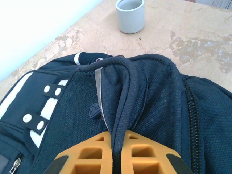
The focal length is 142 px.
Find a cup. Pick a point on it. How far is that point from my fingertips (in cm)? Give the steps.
Where the fingertips would meet: at (115, 137), depth ~ 9.4 cm
Cup: at (130, 15), depth ~ 35.6 cm
Forward = object depth - fingertip depth = 35.6 - 9.4 = 26.2 cm
Right of the fingertips ~ 4.1 cm
Down from the fingertips ~ -21.3 cm
Distance = sqrt(forward**2 + right**2 + down**2) = sqrt(26.2**2 + 4.1**2 + (-21.3)**2) = 34.0 cm
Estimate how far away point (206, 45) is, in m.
0.340
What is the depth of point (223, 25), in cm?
36.5
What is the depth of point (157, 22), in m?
0.417
